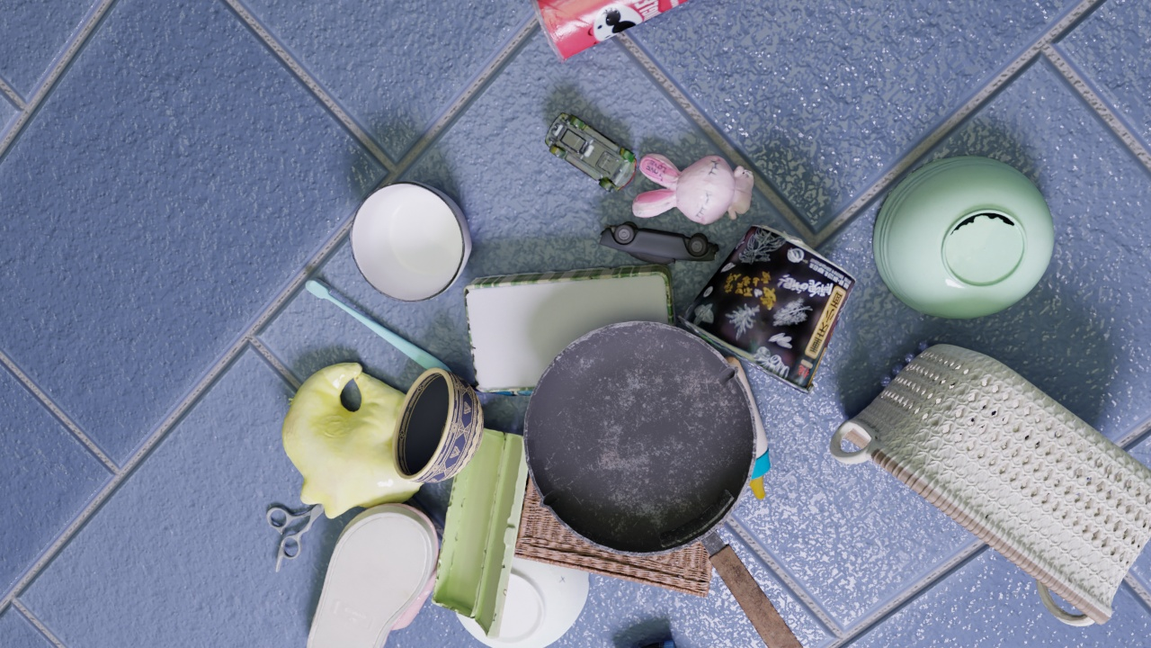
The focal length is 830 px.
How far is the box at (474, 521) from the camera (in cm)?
81.2
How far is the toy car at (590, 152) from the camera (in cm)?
77.7
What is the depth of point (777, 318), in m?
0.68
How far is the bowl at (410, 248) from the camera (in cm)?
80.8
